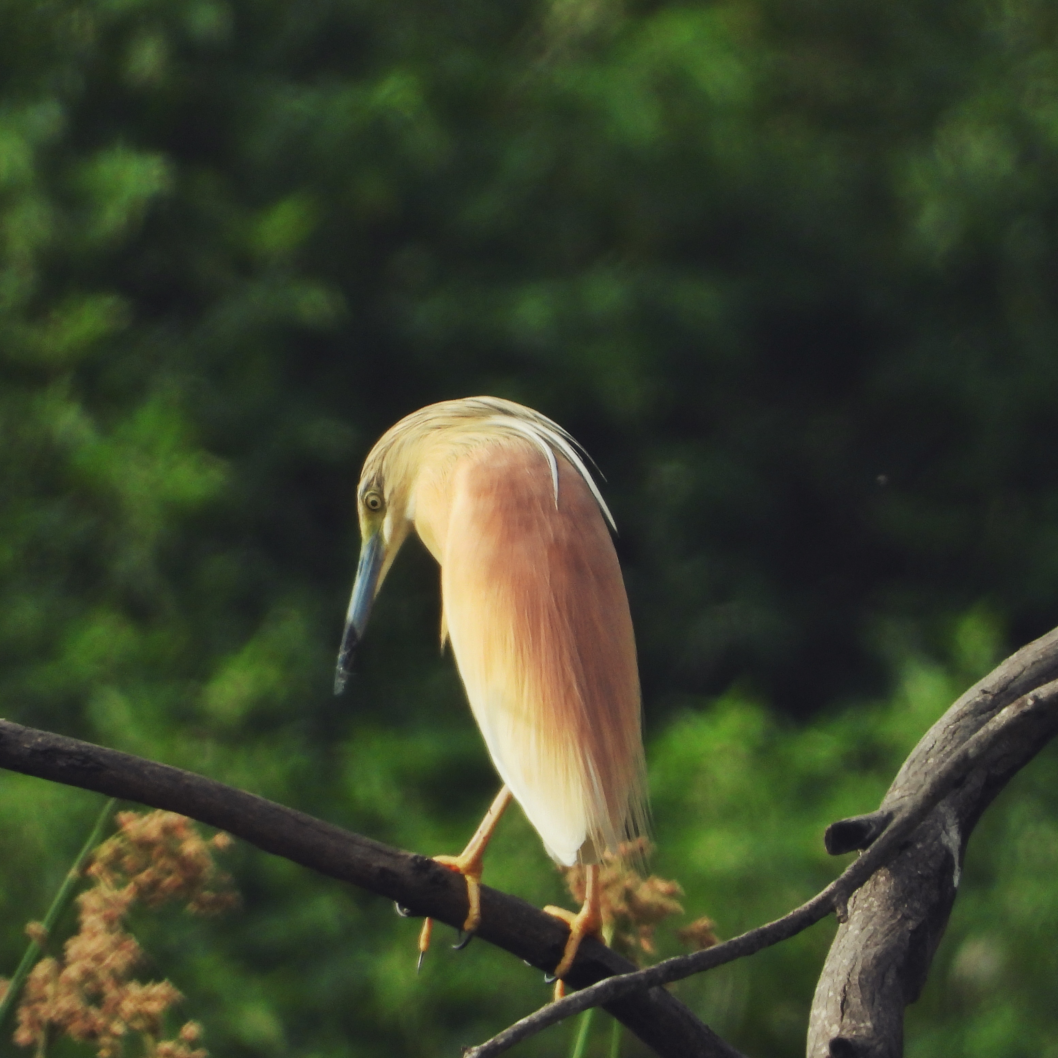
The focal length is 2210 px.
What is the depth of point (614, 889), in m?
0.842
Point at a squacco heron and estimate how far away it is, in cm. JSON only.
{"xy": [516, 621], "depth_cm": 89.4}
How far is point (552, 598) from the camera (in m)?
0.888
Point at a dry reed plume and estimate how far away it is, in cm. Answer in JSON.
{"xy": [637, 902], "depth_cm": 84.2}
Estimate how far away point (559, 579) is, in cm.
88.8
